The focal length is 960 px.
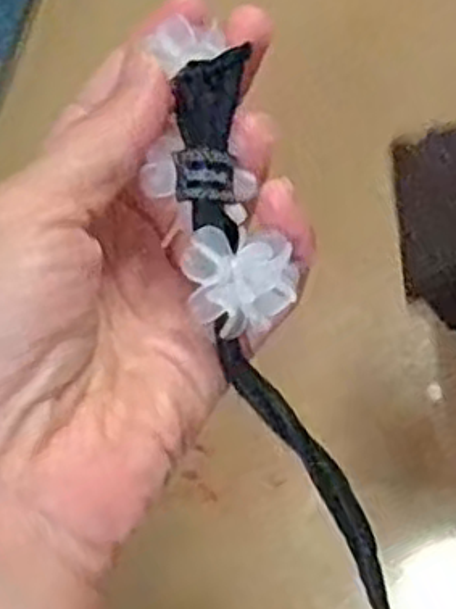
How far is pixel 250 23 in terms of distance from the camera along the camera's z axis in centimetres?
24.9

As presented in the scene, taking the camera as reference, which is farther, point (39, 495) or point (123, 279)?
point (123, 279)

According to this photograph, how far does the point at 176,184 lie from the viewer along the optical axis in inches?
9.28

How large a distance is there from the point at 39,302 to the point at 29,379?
0.052 feet

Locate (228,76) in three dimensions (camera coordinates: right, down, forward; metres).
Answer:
(0.000, -0.055, 0.233)

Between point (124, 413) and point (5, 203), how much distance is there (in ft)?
0.168

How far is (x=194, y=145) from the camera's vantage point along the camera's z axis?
23.4 cm

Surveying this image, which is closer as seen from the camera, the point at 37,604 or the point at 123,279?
the point at 37,604

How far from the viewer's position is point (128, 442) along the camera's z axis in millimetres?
207

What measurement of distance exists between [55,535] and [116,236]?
83 millimetres

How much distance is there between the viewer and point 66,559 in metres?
0.198

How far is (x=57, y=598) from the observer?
19.8 cm

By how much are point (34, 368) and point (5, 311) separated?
1.3cm

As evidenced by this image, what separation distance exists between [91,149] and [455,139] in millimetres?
140

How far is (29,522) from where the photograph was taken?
0.195 metres

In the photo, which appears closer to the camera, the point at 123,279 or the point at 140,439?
the point at 140,439

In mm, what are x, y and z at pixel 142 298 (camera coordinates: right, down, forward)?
(-22, -1, 247)

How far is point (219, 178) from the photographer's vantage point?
0.237 meters

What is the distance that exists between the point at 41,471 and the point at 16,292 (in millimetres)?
36

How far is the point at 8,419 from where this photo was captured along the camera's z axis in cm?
19.3

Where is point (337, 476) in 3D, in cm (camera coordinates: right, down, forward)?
(2.8, 4.4, 24.8)
